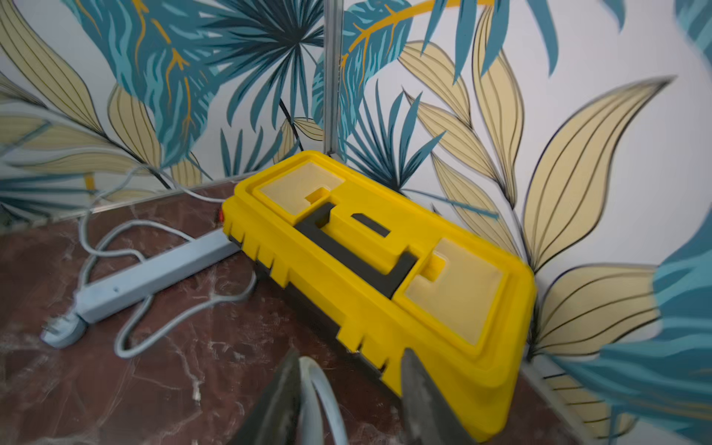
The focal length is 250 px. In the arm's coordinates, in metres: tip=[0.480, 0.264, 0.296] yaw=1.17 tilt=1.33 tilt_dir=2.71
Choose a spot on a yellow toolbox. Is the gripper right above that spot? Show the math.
Yellow toolbox: at (385, 270)
Spot straight below the gripper: below the image
Gap right in the image ≈ 0.052 m
Gap up in the image ≈ 0.129 m
Image right, in the arm's axes = (cos(yaw), sin(yaw)) = (cos(1.17), sin(1.17)) = (0.390, 0.921)
Image up, in the arm's axes = (-sin(yaw), cos(yaw)) = (-0.921, 0.390)
Move = gap right × image right + gap up × image up = 0.052 × (0.390, 0.921) + 0.129 × (-0.921, 0.390) = (-0.099, 0.098) m
New position = tip + move = (0.480, 0.264) + (-0.099, 0.098) = (0.381, 0.362) m
Distance to move = √((-0.099)² + 0.098²) = 0.139 m
Lined up (within 0.02 m)? 0.139 ≥ 0.02, so no
